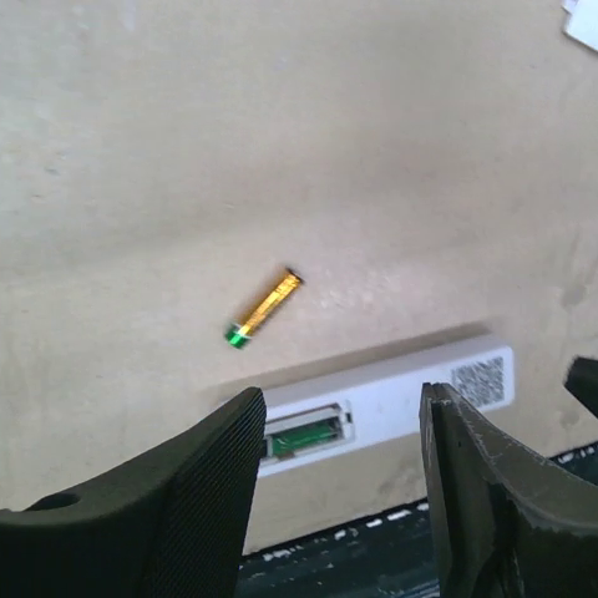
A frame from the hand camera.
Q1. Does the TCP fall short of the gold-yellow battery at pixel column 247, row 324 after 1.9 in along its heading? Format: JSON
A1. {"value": true}

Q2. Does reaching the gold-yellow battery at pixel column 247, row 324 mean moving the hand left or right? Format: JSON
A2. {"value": "left"}

